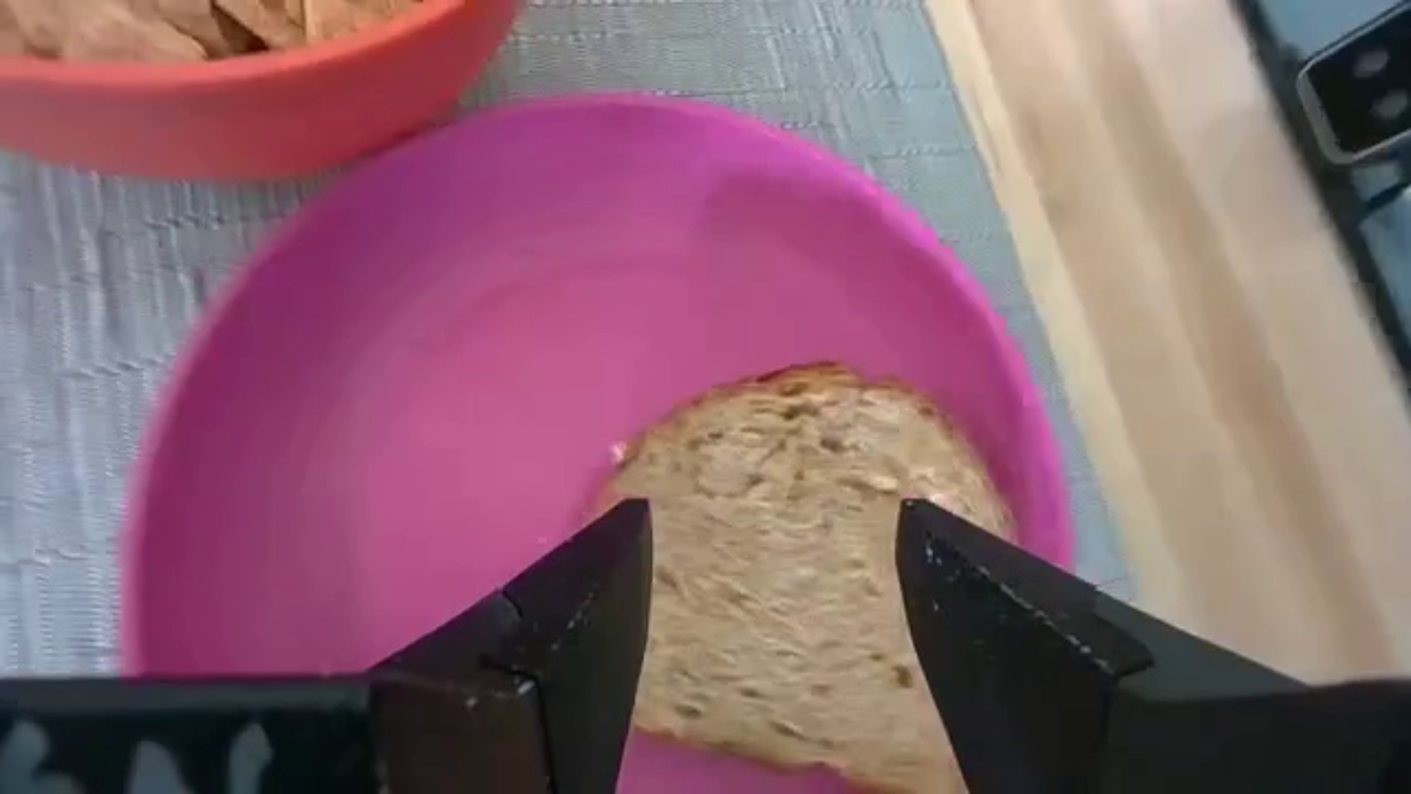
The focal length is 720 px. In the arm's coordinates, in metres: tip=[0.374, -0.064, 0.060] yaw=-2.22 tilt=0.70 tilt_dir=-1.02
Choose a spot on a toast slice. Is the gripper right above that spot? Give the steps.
Toast slice: at (796, 550)
Where the gripper would land: (702, 552)
Offset right in the image ≈ 0.021 m
Offset up in the image ≈ 0.001 m
Image right, in the arm's axes = (cos(yaw), sin(yaw)) = (cos(-2.22), sin(-2.22)) = (-0.605, -0.797)
Image up, in the arm's axes = (-sin(yaw), cos(yaw)) = (0.797, -0.605)
Move = offset right * image right + offset up * image up = 0.021 * (-0.605, -0.797) + 0.001 * (0.797, -0.605) = (-0.012, -0.017) m
Goal = tip + move = (0.374, -0.064) + (-0.012, -0.017) = (0.362, -0.081) m
Distance to move = sqrt((-0.012)^2 + (-0.017)^2) = 0.021 m
Lined up (within 0.02 m)? 0.021 >= 0.02, so no
